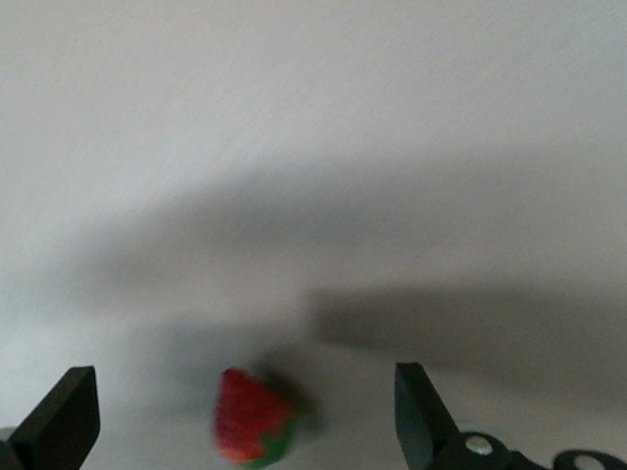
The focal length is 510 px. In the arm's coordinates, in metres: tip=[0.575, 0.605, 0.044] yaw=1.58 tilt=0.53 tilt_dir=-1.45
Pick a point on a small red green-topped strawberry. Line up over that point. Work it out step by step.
Small red green-topped strawberry: pixel (253, 417)
Where the gripper would land: (303, 327)
Offset right in the picture ≈ -0.009 m
Offset up in the picture ≈ -0.028 m
Picture right, in the arm's axes = (cos(yaw), sin(yaw)) = (cos(1.58), sin(1.58)) = (-0.009, 1.000)
Picture up, in the arm's axes = (-sin(yaw), cos(yaw)) = (-1.000, -0.009)
Move = offset right × picture right + offset up × picture up = -0.009 × (-0.009, 1.000) + (-0.028) × (-1.000, -0.009) = (0.028, -0.009) m
New position = tip + move = (0.575, 0.605) + (0.028, -0.009) = (0.603, 0.596) m
Distance to move = √(0.028² + (-0.009)²) = 0.029 m
Lined up before the move (within 0.02 m)? 0.029 ≥ 0.02, so no
